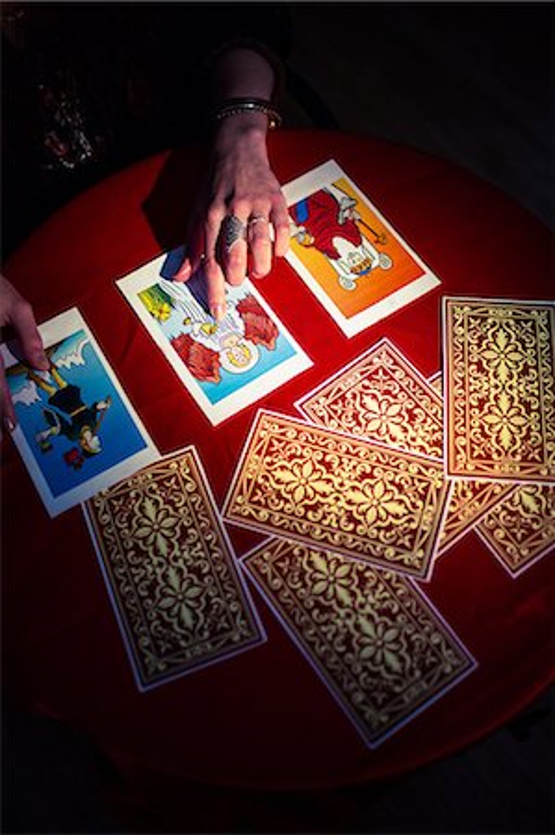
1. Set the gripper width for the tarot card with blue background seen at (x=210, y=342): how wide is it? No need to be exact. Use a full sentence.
Edge to edge, the tarot card with blue background seen at (x=210, y=342) spans 8 centimeters.
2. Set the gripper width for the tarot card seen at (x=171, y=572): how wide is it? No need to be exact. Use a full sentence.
Edge to edge, the tarot card seen at (x=171, y=572) spans 8 centimeters.
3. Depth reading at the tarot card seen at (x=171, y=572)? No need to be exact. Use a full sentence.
The estimated depth of the tarot card seen at (x=171, y=572) from the camera is 63 centimeters.
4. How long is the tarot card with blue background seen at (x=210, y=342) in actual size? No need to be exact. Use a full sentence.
The actual length of the tarot card with blue background seen at (x=210, y=342) is close to 12 centimeters.
